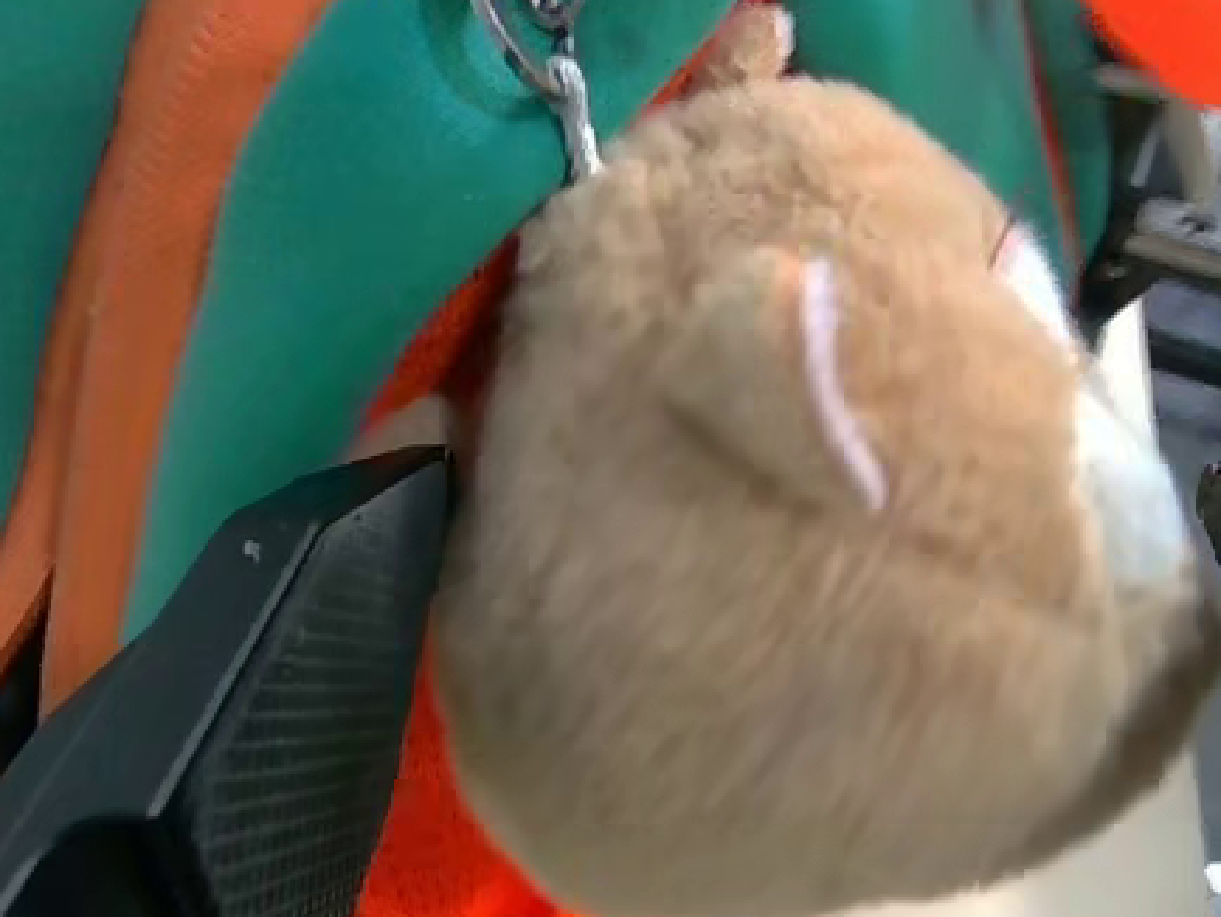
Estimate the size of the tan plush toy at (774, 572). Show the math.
Physical size ~ 6.5 cm
Endpoints: (504, 850), (1052, 288)
Apparent size = sqrt((1052 - 504)**2 + (850 - 288)**2) = 785 px
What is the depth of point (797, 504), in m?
0.080
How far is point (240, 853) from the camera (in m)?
0.062
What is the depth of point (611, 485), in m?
0.085
